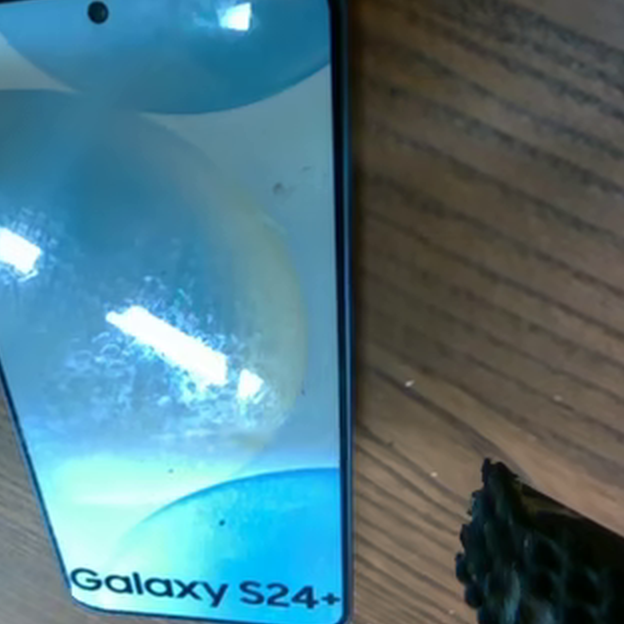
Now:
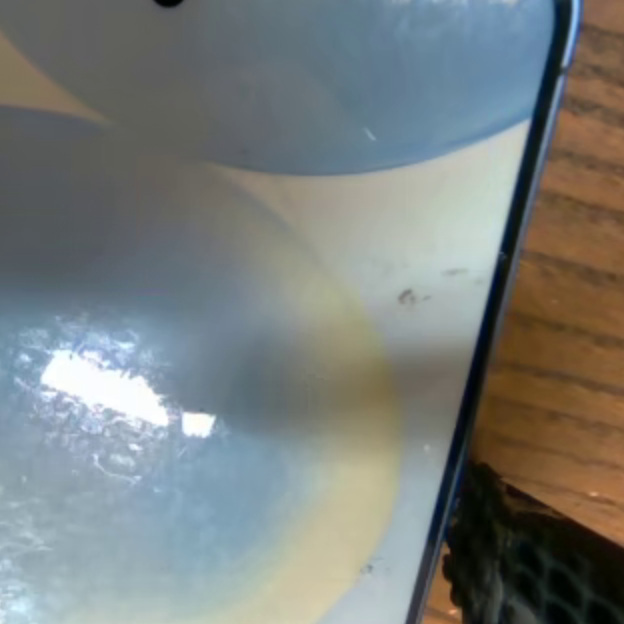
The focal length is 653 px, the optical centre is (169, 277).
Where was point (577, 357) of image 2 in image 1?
[558, 284]
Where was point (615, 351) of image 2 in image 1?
[587, 285]
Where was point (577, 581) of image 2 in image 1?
on the gripper
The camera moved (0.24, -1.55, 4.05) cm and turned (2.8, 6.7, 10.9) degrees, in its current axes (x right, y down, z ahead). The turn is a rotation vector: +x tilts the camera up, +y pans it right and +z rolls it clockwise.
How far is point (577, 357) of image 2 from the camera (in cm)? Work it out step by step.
Same point in image 1: (558, 284)
Lens distortion: small
Without the rotation = (558, 284) rotated by (-2.8, -6.7, -10.9) degrees = (459, 252)
Shift in x = 459 - 577 = -118 px
Pixels from centre = 459 - 169 = 290 px
Depth = (focal length × move right - pixels from centre × move ahead) / shift = (653 × 0.24 - 290 × 4.05) / (-118) = (156.72 - 1174.5) / (-118) = -1017.78 / (-118) = 8.6 cm
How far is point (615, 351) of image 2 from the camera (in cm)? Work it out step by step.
Same point in image 1: (587, 285)
Lens distortion: small
Without the rotation = (587, 285) rotated by (-2.8, -6.7, -10.9) degrees = (484, 248)
Shift in x = 484 - 615 = -131 px
Pixels from centre = 484 - 169 = 315 px
Depth = (focal length × move right - pixels from centre × move ahead) / shift = (653 × 0.24 - 315 × 4.05) / (-131) = (156.72 - 1275.75) / (-131) = -1119.03 / (-131) = 8.5 cm
